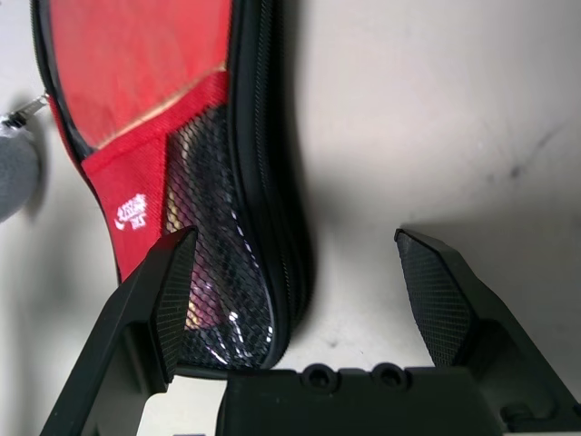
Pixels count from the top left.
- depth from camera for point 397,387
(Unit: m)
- 0.061m.
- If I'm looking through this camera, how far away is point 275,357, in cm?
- 17.4cm.
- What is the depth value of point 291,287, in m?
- 0.168m.
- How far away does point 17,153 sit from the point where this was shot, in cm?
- 29.1cm.
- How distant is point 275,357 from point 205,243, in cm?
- 6.5cm.
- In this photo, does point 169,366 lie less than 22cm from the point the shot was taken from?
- Yes.
